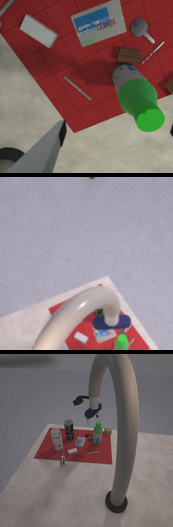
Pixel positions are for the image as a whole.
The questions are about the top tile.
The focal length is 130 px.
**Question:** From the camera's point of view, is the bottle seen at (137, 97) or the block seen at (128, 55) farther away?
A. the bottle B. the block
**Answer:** B

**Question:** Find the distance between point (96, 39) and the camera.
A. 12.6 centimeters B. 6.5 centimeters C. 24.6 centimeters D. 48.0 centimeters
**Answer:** C

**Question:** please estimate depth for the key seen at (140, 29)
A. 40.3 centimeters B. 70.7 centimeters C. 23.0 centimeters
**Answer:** C

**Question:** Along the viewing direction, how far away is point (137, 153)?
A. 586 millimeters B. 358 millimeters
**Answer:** B

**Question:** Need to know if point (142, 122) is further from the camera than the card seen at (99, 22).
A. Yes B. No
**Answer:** B

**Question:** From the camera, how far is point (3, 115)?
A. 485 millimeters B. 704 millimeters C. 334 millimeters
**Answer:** C

